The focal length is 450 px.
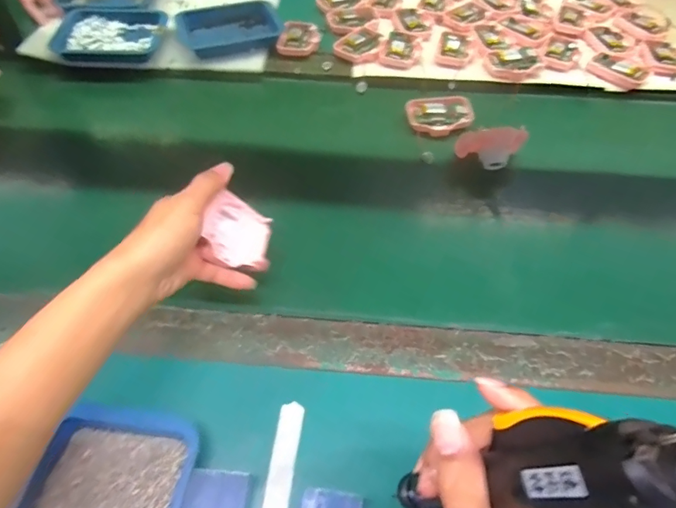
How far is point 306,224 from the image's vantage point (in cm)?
53.7

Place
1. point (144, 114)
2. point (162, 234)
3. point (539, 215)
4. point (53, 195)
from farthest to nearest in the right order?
point (144, 114)
point (53, 195)
point (539, 215)
point (162, 234)

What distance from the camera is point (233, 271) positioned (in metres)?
0.392

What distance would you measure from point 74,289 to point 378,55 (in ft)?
1.806

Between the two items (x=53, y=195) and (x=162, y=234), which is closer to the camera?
(x=162, y=234)

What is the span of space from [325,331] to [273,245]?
5.58 inches

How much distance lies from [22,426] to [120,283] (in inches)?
3.82

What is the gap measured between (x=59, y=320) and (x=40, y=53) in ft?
1.793

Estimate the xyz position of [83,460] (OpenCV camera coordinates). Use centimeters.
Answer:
(-19.4, 15.7, 34.3)

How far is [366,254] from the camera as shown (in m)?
0.548

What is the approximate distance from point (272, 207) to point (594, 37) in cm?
59.6

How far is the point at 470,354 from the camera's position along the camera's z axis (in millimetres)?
418

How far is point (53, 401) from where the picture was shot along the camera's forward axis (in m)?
0.272

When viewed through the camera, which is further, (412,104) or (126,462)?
(412,104)

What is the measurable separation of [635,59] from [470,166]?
0.360 meters

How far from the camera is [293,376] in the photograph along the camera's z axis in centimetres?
40.2

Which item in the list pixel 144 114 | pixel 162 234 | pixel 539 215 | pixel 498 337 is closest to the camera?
pixel 162 234

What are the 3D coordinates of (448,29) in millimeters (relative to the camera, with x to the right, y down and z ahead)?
(177, -361, 717)

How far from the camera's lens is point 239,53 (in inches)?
26.13

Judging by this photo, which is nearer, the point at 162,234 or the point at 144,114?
the point at 162,234

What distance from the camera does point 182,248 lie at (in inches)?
13.22

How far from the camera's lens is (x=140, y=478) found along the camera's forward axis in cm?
34.3

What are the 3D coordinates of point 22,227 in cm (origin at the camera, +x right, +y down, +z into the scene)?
(-41.9, -3.6, 58.7)
